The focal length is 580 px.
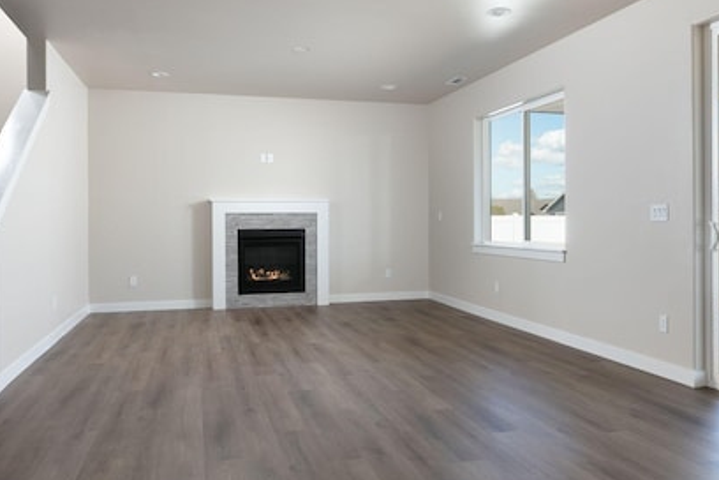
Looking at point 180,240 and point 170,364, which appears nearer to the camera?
point 170,364

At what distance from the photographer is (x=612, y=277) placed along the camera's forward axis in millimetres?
4483

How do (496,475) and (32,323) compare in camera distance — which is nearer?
(496,475)

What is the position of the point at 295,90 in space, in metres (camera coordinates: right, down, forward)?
(-0.78, -1.81, 7.00)

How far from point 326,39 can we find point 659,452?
12.6ft

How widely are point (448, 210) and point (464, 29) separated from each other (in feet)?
9.94

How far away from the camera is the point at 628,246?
4.31 meters

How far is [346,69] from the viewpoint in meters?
6.01

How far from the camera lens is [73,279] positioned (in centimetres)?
602

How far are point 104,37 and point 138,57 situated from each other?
0.61 metres

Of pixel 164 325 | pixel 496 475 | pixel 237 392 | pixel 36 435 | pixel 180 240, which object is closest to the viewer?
pixel 496 475

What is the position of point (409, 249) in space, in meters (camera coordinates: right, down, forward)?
(0.68, 0.12, 7.95)

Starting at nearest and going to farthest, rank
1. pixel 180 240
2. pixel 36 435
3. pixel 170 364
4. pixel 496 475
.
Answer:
pixel 496 475 < pixel 36 435 < pixel 170 364 < pixel 180 240

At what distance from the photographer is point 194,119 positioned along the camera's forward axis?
23.4ft

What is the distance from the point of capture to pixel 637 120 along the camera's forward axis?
4197mm

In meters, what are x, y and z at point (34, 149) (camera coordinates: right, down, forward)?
(-2.57, -0.72, 4.58)

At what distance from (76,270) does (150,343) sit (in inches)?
64.4

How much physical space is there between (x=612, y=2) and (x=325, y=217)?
14.0 ft

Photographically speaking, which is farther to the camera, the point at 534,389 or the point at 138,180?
the point at 138,180

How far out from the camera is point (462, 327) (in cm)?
588

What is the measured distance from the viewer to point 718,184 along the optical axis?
3719mm

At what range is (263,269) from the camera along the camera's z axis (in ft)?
24.5

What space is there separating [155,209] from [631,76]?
5.31 meters
